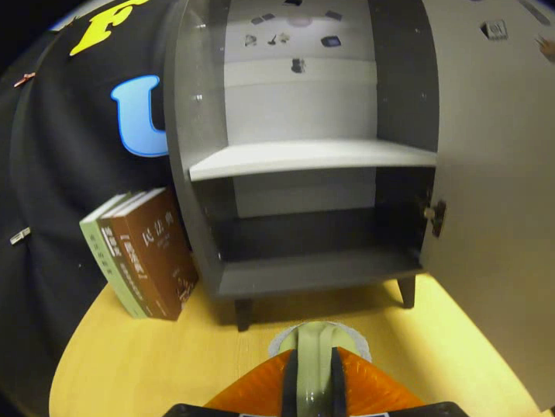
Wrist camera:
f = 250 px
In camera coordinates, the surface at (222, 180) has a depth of 0.484m.
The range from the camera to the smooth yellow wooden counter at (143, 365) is 0.334m.
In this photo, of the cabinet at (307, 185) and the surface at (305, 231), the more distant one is the cabinet at (307, 185).
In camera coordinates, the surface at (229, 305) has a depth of 0.504m.
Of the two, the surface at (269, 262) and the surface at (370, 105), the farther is the surface at (370, 105).
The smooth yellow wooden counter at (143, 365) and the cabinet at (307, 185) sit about 0.577m from each other.
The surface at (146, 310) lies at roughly 0.464m from the camera.
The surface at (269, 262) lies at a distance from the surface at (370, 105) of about 0.484m.
